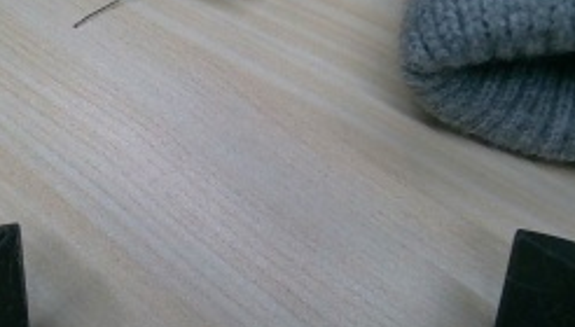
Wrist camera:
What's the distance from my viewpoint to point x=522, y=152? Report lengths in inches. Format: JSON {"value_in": 5.0}
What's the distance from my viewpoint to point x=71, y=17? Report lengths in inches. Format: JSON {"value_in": 5.3}
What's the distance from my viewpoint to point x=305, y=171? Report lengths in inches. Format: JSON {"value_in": 4.6}
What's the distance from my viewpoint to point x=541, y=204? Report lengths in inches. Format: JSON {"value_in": 4.8}
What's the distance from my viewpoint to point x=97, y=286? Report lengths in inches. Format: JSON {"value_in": 3.8}
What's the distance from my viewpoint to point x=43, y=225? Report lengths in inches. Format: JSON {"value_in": 4.0}
